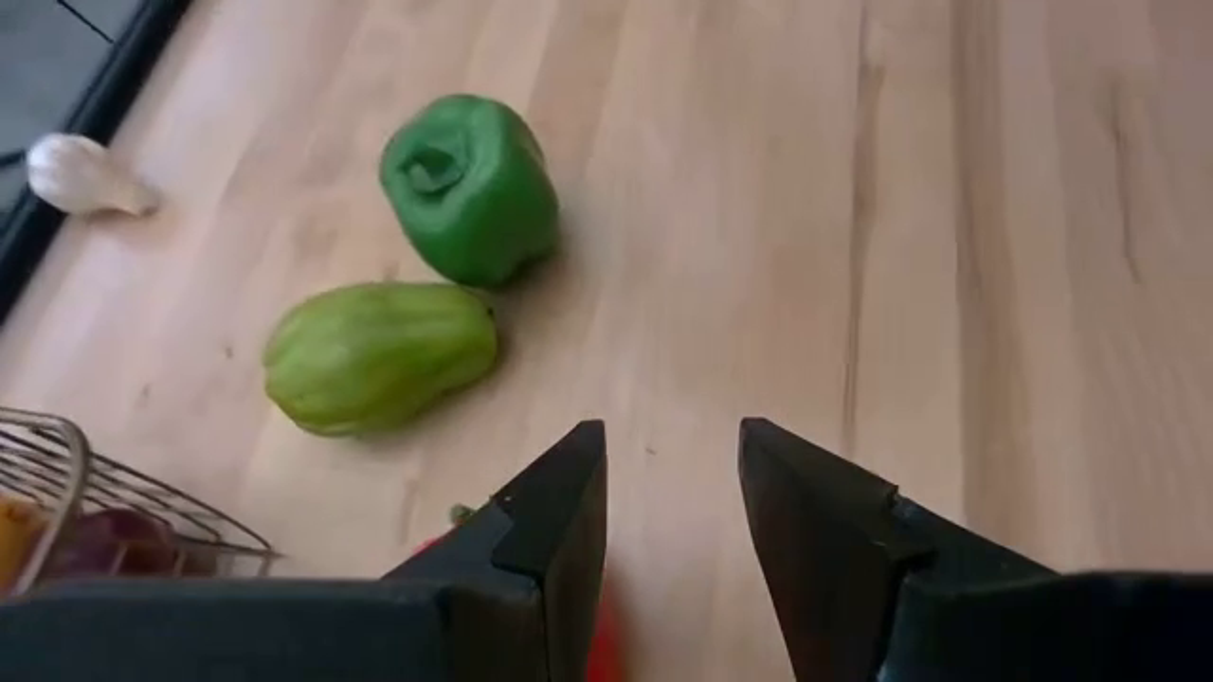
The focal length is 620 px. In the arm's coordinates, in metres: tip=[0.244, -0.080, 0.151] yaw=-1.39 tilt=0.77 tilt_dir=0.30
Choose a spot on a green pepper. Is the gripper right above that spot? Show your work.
Green pepper: pixel (469, 190)
Spot straight below the gripper: (682, 549)
Offset right in the picture ≈ -0.080 m
Offset up in the picture ≈ 0.136 m
Picture right, in the arm's axes = (cos(yaw), sin(yaw)) = (cos(-1.39), sin(-1.39)) = (0.180, -0.984)
Picture up, in the arm's axes = (-sin(yaw), cos(yaw)) = (0.984, 0.180)
Move = offset right × picture right + offset up × picture up = -0.080 × (0.180, -0.984) + 0.136 × (0.984, 0.180) = (0.119, 0.103) m
Goal = tip + move = (0.244, -0.080) + (0.119, 0.103) = (0.363, 0.023) m
Length of the move = √(0.119² + 0.103²) = 0.157 m
Lined up (within 0.02 m)? 0.157 ≥ 0.02, so no
